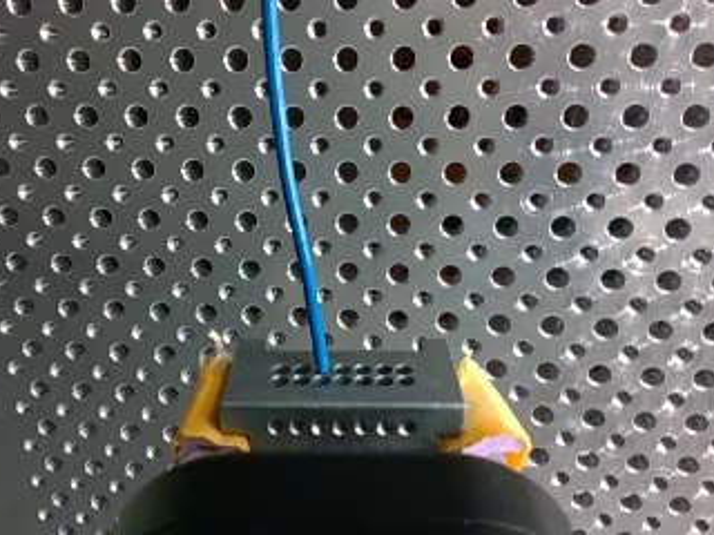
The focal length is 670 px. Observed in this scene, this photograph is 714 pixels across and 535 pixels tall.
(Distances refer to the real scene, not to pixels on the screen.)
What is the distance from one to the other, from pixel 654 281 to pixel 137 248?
203 mm

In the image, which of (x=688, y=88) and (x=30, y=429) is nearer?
(x=688, y=88)

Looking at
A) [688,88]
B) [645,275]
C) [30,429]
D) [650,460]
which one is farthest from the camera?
[30,429]

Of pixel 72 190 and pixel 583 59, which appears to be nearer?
pixel 583 59

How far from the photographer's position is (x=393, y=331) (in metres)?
0.274

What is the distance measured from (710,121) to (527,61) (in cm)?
6.6

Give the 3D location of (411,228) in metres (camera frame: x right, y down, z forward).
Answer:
(0.021, -0.015, 0.259)

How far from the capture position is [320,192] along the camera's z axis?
263 millimetres

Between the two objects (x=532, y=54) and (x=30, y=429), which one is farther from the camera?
(x=30, y=429)

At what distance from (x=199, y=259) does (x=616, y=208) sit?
163 millimetres

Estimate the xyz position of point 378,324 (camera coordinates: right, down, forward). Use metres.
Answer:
(0.009, 0.023, 0.273)

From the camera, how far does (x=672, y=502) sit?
0.292m

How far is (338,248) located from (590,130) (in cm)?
10.1

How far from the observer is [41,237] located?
0.906 feet

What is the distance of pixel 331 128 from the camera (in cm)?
25.0

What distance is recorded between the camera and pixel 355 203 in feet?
0.846

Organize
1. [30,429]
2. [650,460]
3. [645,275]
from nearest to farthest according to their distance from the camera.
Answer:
[645,275] → [650,460] → [30,429]

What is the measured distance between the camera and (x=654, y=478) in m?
0.285

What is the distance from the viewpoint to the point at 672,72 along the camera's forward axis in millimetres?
234

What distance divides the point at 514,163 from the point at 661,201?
54mm

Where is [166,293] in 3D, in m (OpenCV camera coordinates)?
(-0.080, 0.011, 0.277)

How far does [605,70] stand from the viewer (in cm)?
23.5

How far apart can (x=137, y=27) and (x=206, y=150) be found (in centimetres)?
4.9
